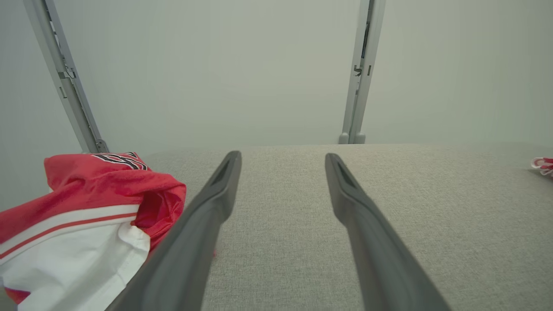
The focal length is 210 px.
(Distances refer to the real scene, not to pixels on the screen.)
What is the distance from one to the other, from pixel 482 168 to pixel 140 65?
3.161 feet

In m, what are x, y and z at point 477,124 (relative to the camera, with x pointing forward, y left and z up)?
(0.864, -0.857, 0.105)

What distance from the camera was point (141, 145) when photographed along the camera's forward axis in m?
0.837

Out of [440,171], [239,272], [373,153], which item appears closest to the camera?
[239,272]

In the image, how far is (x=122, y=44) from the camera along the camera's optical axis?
0.668 metres

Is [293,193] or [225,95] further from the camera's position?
[225,95]

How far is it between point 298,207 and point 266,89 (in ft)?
1.836

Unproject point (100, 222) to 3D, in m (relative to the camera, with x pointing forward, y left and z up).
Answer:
(0.187, 0.159, -0.067)

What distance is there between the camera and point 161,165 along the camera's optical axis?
410 mm

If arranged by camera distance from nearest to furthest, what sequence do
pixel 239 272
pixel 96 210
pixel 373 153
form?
pixel 96 210, pixel 239 272, pixel 373 153

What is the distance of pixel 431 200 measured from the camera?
0.305 m

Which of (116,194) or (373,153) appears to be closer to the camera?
(116,194)

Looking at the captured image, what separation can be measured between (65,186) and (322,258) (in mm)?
265

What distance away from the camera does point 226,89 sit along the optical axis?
2.481 ft

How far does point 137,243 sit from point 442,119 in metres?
1.064

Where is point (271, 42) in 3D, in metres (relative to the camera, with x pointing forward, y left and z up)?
(0.694, 0.014, 0.353)

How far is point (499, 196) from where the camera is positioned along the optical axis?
0.311 meters

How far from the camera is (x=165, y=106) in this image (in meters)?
0.770

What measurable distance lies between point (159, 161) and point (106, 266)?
26.6 cm

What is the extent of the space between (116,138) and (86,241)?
31.32 inches

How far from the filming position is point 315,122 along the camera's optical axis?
83.3 cm

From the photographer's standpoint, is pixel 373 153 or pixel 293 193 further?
pixel 373 153

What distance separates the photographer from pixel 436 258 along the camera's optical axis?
22.6 cm
